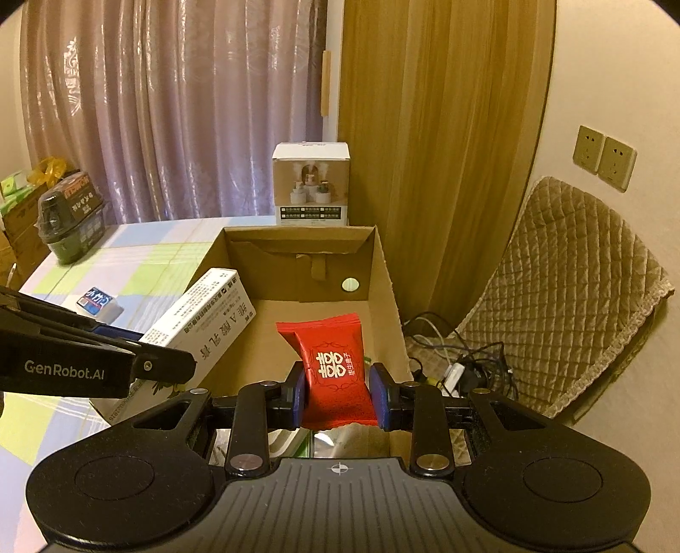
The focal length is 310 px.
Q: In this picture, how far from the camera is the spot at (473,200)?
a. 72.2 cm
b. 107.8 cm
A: a
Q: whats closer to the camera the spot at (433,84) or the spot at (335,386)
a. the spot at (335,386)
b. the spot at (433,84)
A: a
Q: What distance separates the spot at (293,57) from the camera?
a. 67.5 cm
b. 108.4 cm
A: b
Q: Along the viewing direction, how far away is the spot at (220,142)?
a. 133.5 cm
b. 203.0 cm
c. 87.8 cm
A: a
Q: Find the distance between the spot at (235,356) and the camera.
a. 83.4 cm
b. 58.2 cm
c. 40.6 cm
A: c
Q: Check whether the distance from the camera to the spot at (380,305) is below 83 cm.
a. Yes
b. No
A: a
